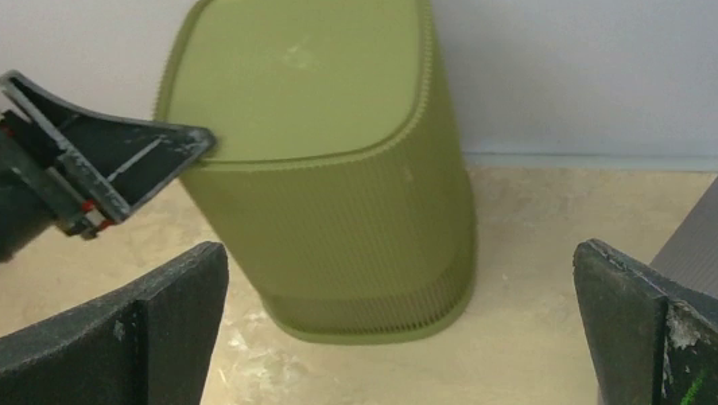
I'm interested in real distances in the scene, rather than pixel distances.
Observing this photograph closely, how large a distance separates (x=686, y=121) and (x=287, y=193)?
46.8 cm

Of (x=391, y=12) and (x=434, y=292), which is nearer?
(x=391, y=12)

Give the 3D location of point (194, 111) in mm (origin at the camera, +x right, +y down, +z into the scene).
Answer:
(-116, -65, 423)

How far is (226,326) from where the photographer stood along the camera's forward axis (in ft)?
2.171

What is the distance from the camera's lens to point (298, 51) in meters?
0.432

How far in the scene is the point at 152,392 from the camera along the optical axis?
0.357ft

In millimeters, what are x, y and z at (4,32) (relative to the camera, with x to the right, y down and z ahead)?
(-392, -189, 667)

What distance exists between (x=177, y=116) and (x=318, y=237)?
133 mm

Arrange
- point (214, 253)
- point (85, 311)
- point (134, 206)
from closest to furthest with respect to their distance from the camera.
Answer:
point (85, 311) < point (214, 253) < point (134, 206)

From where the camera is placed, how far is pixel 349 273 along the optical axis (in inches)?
18.91

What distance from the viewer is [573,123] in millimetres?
643

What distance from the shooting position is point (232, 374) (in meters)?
0.632

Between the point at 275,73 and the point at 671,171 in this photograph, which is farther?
the point at 671,171

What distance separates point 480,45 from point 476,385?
0.338 meters

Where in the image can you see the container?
[400,263]

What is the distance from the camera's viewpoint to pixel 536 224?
0.647 m

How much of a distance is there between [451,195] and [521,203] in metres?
0.223

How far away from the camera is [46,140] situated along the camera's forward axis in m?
0.338
